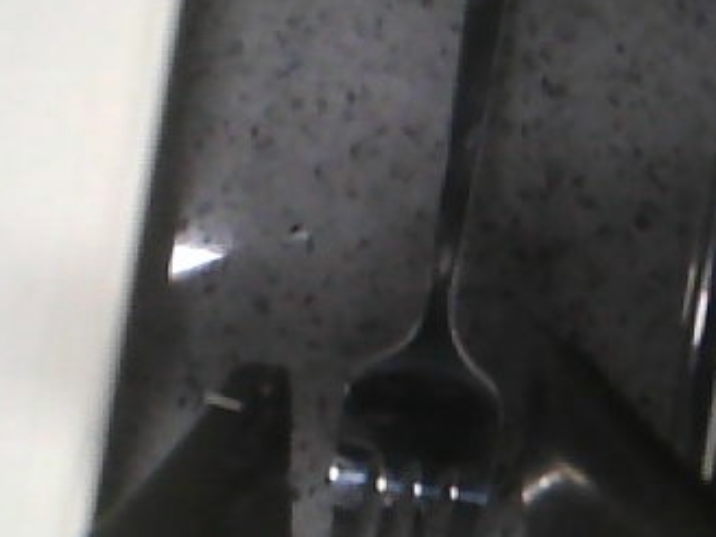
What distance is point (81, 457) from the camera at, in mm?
I'd estimate 173 mm.
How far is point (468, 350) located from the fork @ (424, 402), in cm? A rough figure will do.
My estimate is 1 cm.
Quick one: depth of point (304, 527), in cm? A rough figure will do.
Point (304, 527) sits about 18 cm away.
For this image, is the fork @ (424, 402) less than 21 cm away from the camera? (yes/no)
yes
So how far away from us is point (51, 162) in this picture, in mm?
Depth: 169 mm.
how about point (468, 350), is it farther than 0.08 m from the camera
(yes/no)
yes
